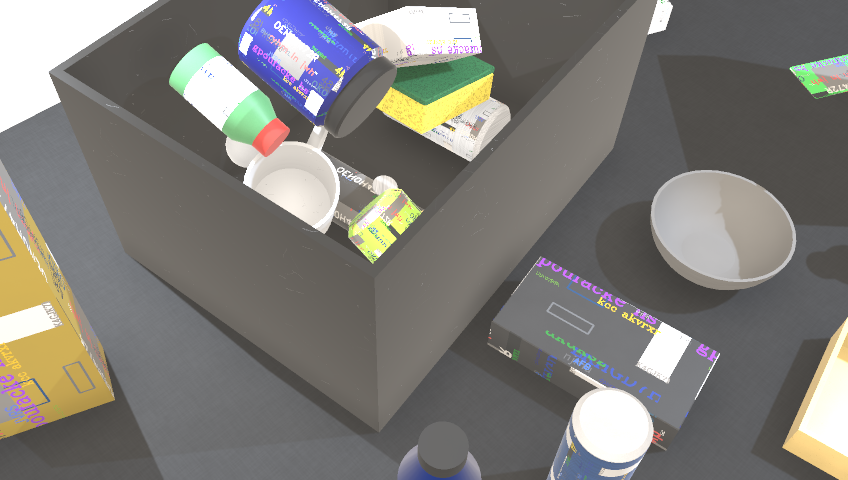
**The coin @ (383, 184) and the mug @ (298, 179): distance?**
Straight line: 0.077 m.

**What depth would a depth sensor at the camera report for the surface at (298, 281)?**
It's roughly 0.578 m from the lens.

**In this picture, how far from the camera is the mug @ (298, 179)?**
Maybe 0.760 m.

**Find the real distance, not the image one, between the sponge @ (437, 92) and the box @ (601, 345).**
Roughly 0.262 m.

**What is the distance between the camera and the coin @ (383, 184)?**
0.761 m or so.

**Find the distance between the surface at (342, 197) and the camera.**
That's 0.763 m.

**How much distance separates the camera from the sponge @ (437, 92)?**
It's about 0.745 m away.

